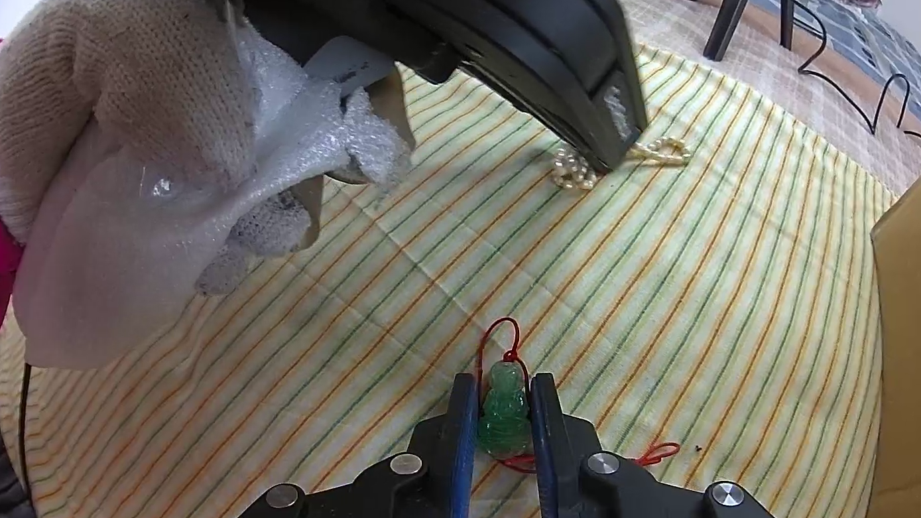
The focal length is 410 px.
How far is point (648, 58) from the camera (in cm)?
22.4
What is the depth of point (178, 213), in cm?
5.8
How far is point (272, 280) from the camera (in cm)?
14.4
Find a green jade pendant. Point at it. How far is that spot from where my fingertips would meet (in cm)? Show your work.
Where the fingertips would meet: pixel (507, 393), depth: about 12.9 cm
Green jade pendant: pixel (502, 424), depth: about 11.2 cm
Forward = object depth - fingertip depth = 11.2 - 12.9 = -1.7 cm
Right of the fingertips: about -0.1 cm
Down from the fingertips: about 0.5 cm
Total distance = sqrt(forward^2 + right^2 + down^2) = sqrt((-1.7)^2 + (-0.1)^2 + 0.5^2) = 1.8 cm
